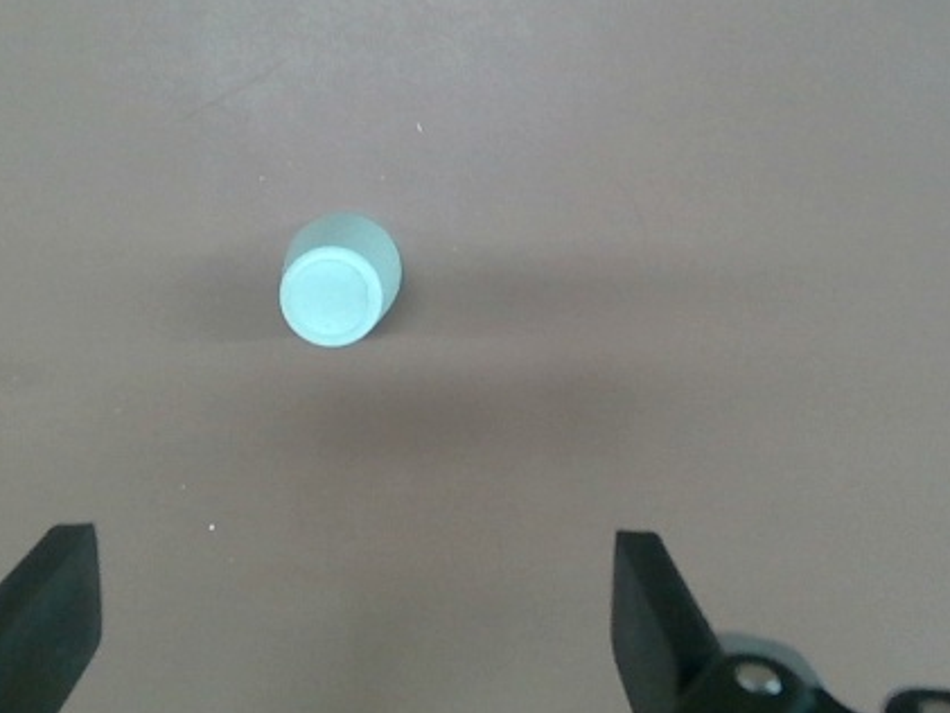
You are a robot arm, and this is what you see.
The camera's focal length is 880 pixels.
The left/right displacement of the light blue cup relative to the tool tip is 0.029 metres left.
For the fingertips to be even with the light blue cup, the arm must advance 0.312 metres.
